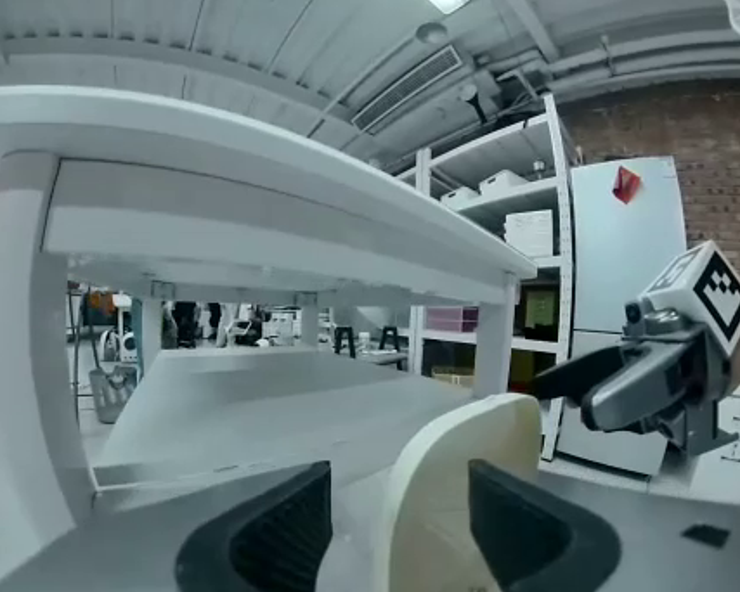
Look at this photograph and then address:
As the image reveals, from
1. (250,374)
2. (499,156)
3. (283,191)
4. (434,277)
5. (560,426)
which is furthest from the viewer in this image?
(499,156)

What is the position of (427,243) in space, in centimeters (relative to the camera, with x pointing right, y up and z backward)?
(5.4, 5.1, -24.6)

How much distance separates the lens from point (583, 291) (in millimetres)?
1038

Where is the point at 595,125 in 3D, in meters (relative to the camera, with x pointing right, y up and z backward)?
(1.655, 1.387, -1.428)

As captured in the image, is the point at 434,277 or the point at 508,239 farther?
the point at 508,239

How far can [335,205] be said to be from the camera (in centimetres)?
17.7

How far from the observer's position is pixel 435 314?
5.689 ft

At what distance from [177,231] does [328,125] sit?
3.430 metres

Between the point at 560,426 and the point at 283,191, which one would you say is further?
the point at 560,426

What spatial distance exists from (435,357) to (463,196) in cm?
120.9

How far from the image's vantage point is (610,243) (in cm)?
94.5

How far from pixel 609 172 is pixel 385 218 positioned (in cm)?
148.5

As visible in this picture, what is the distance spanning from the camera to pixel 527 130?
1.300m

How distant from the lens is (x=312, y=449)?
0.669 feet

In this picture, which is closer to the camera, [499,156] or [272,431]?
[272,431]

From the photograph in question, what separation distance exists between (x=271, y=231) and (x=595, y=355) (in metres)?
0.275

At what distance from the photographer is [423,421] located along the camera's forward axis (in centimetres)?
28.2

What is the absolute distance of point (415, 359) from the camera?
71.33 inches

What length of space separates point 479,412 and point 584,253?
136.0cm

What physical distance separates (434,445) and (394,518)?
1.74 inches

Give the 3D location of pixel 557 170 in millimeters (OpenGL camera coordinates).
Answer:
(948, 691, -1121)

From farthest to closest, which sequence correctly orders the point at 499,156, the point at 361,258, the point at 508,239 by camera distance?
the point at 499,156 → the point at 508,239 → the point at 361,258

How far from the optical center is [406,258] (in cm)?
23.2
